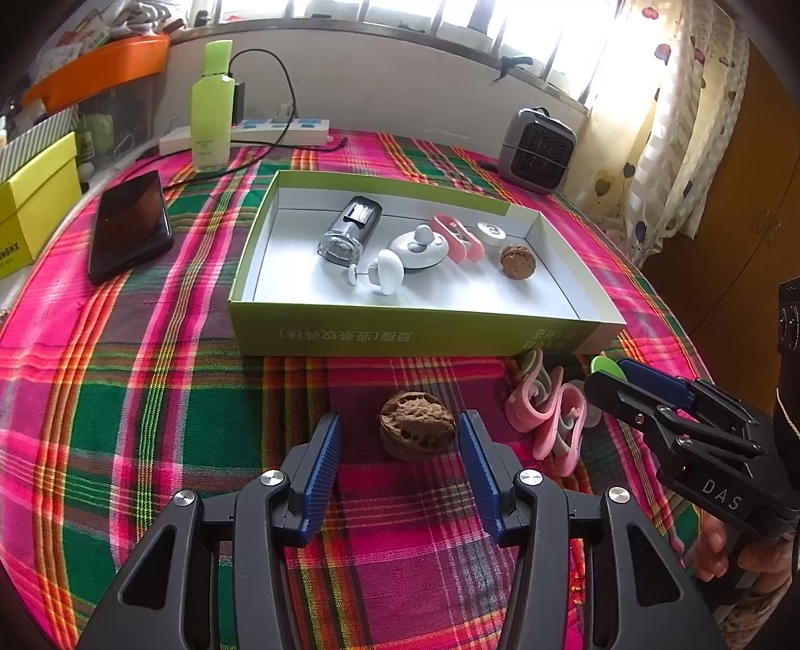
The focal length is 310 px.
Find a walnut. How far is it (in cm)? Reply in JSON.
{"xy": [418, 427], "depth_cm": 11.0}
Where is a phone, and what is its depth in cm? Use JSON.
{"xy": [148, 233], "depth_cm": 16.0}
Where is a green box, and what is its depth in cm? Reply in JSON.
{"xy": [293, 303], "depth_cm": 11.4}
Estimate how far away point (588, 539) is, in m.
0.060
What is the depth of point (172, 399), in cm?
11.1
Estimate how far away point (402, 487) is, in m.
0.116
